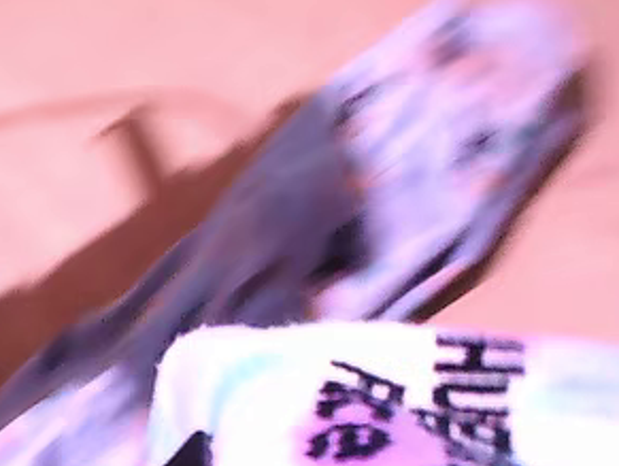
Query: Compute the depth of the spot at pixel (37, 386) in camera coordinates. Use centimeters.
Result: ~30.1cm
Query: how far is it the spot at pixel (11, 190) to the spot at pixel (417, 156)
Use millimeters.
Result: ~176mm
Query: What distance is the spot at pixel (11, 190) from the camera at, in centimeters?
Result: ~39.0cm
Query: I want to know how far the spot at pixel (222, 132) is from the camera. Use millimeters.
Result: ~380mm
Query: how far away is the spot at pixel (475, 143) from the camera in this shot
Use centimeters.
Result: ~31.0cm
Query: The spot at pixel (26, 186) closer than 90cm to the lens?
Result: Yes
